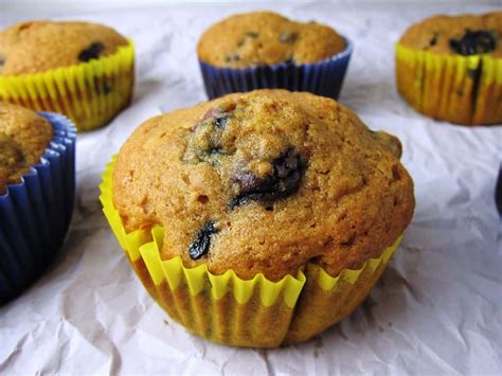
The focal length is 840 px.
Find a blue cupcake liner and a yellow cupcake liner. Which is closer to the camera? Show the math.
Blue cupcake liner: pixel (280, 76), depth ~ 31.9 cm
Yellow cupcake liner: pixel (237, 296), depth ~ 20.2 cm
Compare the depths: 20.2 < 31.9
Closer: yellow cupcake liner
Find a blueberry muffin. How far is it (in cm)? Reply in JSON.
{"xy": [258, 211], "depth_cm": 20.0}
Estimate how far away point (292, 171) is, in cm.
20.3
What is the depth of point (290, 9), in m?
0.44
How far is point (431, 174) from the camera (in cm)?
29.2
